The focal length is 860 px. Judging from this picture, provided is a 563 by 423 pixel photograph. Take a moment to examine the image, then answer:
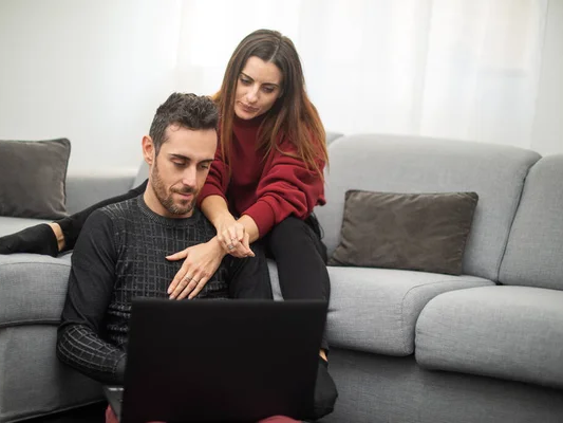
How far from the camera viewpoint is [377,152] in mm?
2998

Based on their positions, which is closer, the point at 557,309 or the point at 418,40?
the point at 557,309

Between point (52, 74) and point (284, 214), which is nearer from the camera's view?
point (284, 214)

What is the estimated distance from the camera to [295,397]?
4.70 feet

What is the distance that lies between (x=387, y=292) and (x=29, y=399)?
36.6 inches

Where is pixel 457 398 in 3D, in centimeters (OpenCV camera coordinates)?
(44, 47, 217)

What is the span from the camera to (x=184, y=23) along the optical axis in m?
4.18

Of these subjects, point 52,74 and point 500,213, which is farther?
point 52,74

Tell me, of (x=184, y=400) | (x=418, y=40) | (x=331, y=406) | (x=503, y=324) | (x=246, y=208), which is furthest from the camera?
(x=418, y=40)

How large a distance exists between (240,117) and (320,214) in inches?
25.1

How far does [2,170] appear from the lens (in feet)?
9.84

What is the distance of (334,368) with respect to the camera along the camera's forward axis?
2.36m

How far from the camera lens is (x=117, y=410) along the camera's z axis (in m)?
1.40

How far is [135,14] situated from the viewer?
429cm

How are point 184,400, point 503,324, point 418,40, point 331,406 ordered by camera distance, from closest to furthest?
point 184,400 < point 331,406 < point 503,324 < point 418,40

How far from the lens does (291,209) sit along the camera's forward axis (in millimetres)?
2284

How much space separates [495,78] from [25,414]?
89.0 inches

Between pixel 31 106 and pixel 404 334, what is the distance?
2675mm

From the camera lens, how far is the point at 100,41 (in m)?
4.27

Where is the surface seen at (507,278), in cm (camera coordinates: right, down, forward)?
(70, 21, 267)

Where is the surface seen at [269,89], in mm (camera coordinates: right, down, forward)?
(-32, -334, 2365)

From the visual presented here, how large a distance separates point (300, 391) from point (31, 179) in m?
1.87

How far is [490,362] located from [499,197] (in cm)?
84
